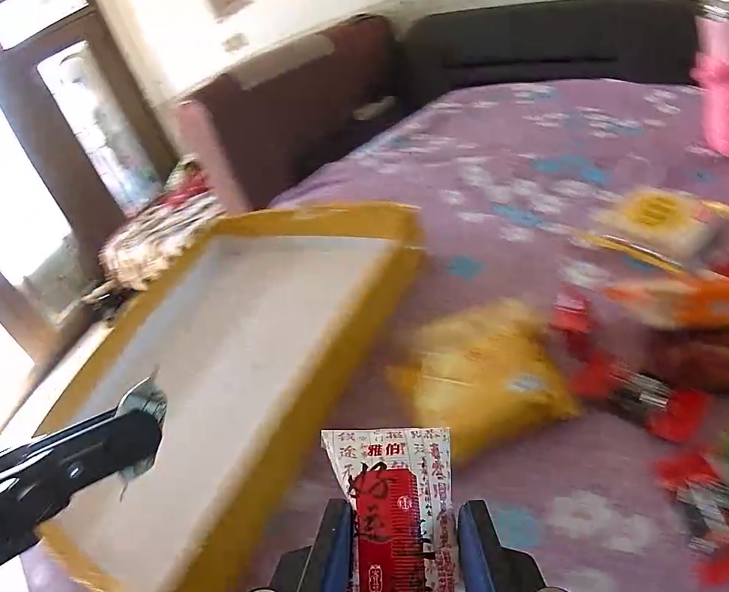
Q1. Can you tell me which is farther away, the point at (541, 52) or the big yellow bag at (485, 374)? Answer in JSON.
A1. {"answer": "point at (541, 52)"}

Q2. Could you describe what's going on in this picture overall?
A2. A gripper holds a small wrapped packet above a purple, flower-patterned surface scattered with colorful packets. An open box with a yellow rim and a pale inside sits on the left, with another dark gripper arm reaching over it. Dark upholstered seating and a bright window or glass door are in the background, and much of the view is blurred.

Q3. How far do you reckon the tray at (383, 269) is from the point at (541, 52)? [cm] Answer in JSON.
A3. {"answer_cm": 140.0}

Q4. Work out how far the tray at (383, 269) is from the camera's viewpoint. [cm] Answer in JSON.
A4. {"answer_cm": 28.5}

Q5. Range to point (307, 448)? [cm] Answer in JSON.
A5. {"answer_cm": 23.1}

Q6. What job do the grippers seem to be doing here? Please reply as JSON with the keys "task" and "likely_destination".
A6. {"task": "picking up small wrapped packets and putting them away", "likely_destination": "the open box with the yellow rim"}

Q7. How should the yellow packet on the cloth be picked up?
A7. Gently, without crushing it.

